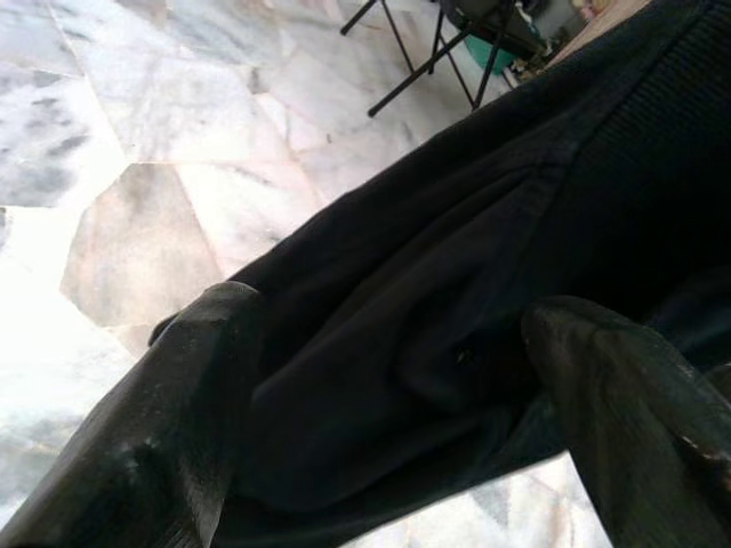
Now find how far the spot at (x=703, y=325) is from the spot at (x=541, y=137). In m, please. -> 0.05 m
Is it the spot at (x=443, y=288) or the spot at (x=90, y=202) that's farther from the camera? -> The spot at (x=90, y=202)
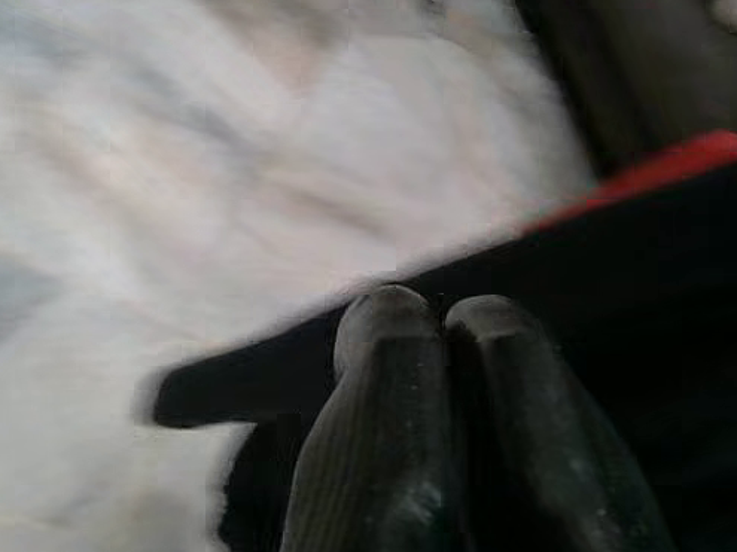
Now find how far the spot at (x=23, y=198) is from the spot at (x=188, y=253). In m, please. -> 0.20 m
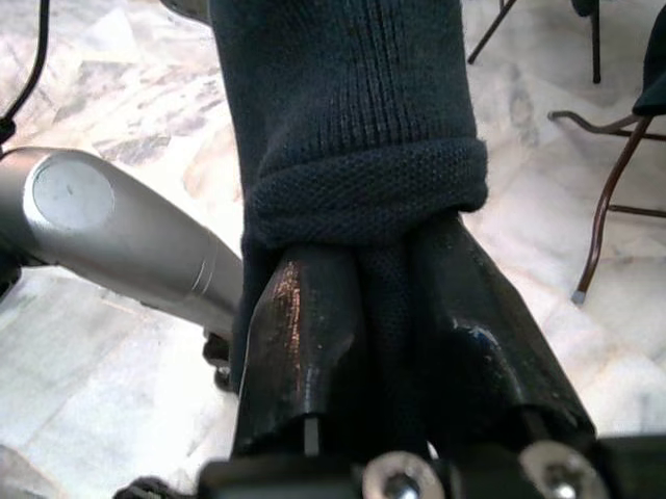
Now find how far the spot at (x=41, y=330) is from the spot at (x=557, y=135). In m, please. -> 1.38 m
